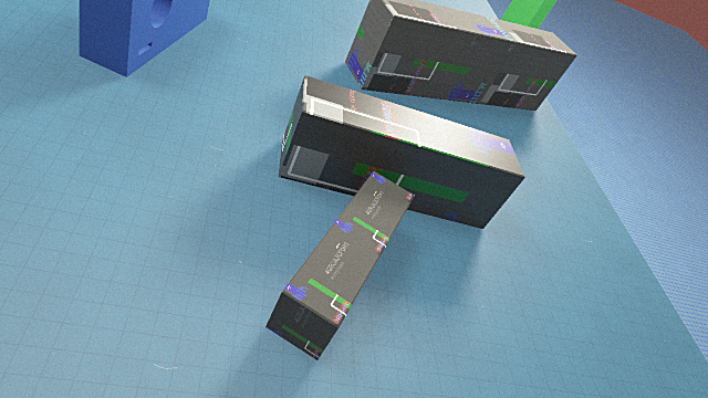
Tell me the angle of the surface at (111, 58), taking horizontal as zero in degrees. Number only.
90
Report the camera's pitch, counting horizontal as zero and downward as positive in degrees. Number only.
40
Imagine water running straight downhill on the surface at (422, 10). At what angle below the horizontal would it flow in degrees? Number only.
0
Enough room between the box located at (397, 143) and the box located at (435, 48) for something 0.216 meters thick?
No.
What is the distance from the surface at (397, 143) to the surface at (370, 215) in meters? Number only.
0.055
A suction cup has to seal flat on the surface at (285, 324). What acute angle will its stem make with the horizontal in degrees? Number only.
0
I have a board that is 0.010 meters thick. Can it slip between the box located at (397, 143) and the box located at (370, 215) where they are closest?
No.
